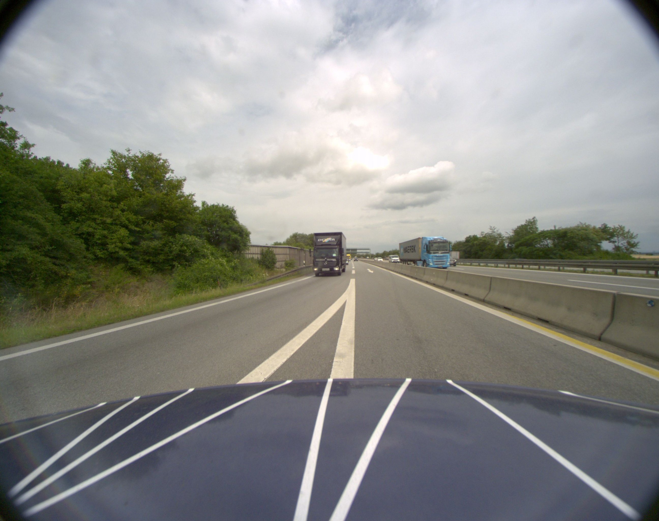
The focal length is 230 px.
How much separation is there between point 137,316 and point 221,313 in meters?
2.36

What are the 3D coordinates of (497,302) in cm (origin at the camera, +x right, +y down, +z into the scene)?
(491, 116, 680)

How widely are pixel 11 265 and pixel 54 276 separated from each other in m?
1.91

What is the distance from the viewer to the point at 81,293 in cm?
867

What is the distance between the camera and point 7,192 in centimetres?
791

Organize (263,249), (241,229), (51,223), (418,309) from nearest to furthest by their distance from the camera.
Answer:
(418,309)
(51,223)
(241,229)
(263,249)

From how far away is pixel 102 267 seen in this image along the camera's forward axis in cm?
1128

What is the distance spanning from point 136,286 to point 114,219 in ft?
11.3

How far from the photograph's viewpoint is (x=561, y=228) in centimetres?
5179

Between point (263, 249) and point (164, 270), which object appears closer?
point (164, 270)

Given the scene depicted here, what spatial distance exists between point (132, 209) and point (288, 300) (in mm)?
10121

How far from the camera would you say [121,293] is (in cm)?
1052

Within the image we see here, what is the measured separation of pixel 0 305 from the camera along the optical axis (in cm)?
624

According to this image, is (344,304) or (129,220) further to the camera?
(129,220)

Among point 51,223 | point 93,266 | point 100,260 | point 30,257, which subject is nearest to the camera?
point 30,257

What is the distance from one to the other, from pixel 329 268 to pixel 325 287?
6.06 meters

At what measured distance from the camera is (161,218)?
1370 centimetres

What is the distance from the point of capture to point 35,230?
8.81 m

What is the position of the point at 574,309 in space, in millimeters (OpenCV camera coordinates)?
(4714, 900, 4466)

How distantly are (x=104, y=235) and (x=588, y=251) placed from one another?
2938 inches

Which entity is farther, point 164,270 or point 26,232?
point 164,270

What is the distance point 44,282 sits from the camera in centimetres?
804

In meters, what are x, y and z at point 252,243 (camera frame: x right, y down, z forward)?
(-6.41, -1.60, 18.88)
